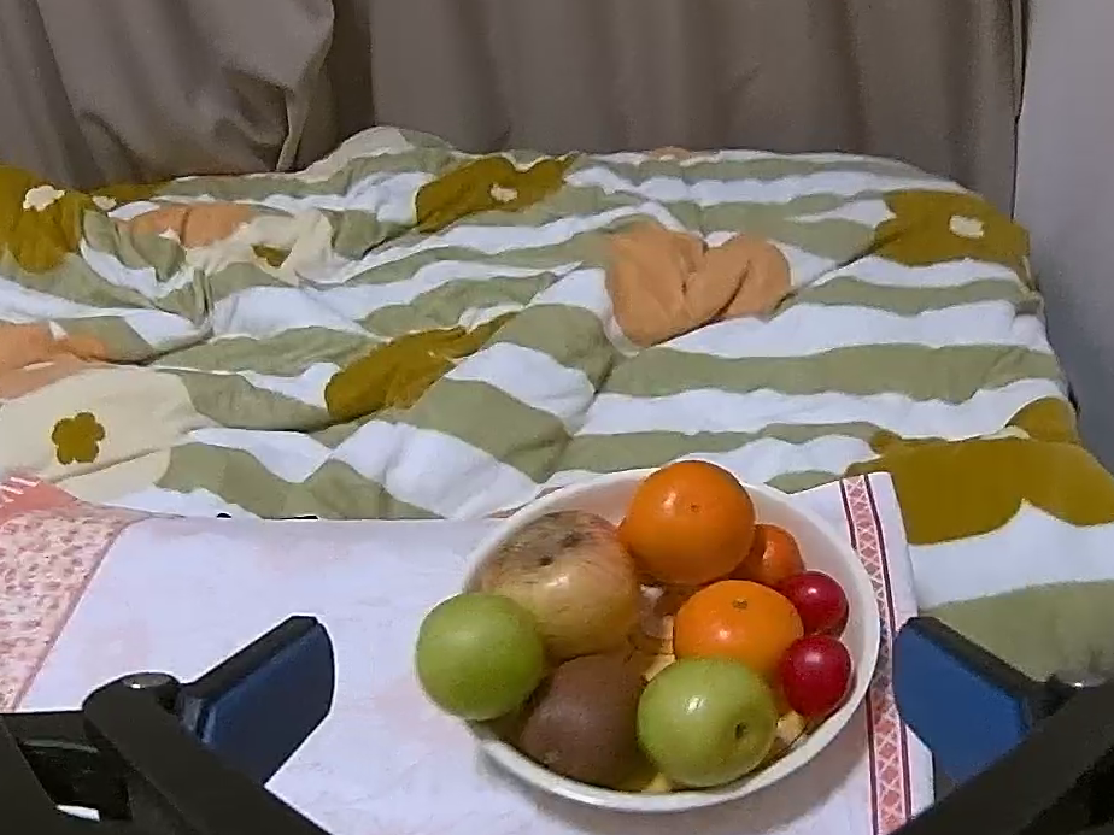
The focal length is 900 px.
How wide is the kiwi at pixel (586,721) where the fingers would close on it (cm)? I'd estimate 4.4 cm.
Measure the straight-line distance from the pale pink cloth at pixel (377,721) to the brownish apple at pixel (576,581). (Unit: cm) Approximately 12.4 cm.
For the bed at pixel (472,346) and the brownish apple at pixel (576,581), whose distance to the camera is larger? The bed is farther.
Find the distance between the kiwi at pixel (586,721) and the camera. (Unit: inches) Around 13.7 in.
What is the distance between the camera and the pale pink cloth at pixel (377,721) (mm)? Roughly 404 mm.
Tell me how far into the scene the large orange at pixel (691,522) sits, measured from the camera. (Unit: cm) 40.2 cm or so.
